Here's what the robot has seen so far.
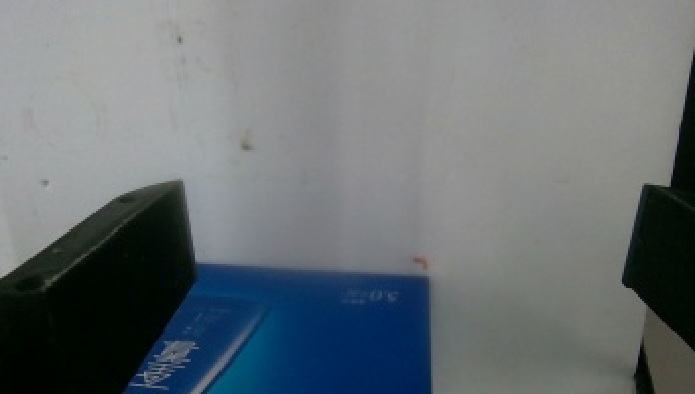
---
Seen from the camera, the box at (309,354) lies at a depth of 8.7 inches.
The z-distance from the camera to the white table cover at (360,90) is 10.3 inches.
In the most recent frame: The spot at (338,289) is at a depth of 11.0 inches.
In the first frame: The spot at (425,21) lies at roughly 9.6 inches from the camera.
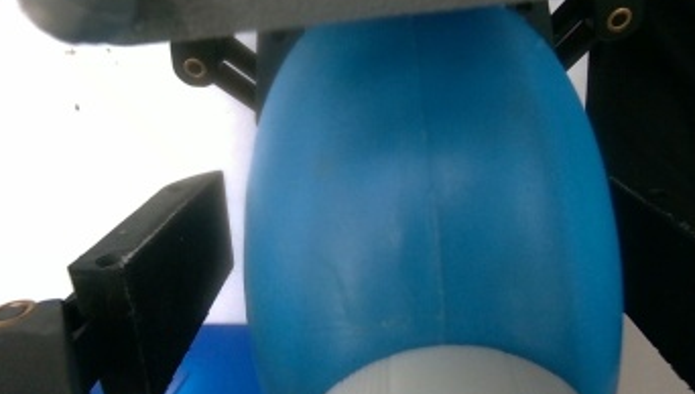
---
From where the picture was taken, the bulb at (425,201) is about 2.5 inches away.
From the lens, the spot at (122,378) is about 3.0 inches away.
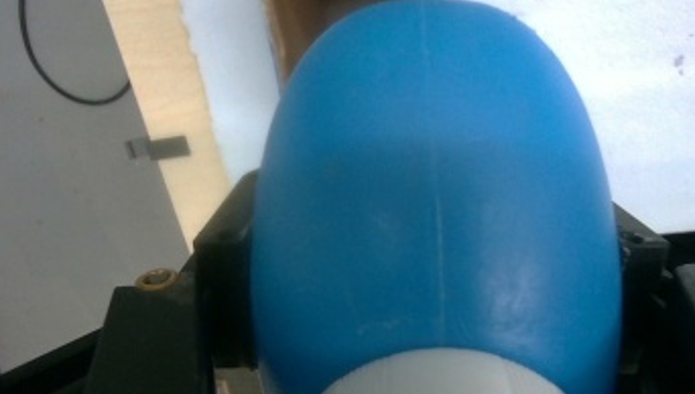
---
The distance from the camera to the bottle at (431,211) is 2.5 inches.
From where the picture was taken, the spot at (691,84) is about 14.0 inches away.
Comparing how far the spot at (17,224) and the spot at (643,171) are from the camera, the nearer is the spot at (643,171).
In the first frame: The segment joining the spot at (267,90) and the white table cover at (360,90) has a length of 2.3 inches.
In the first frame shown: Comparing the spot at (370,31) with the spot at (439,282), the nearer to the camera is the spot at (370,31).
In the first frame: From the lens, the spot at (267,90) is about 10.6 inches away.
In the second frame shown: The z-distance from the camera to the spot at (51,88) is 10.4 inches.
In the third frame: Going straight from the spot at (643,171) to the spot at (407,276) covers 16.5 inches.
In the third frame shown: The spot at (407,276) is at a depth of 2.5 inches.
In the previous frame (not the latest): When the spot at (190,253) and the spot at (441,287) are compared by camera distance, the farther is the spot at (190,253).
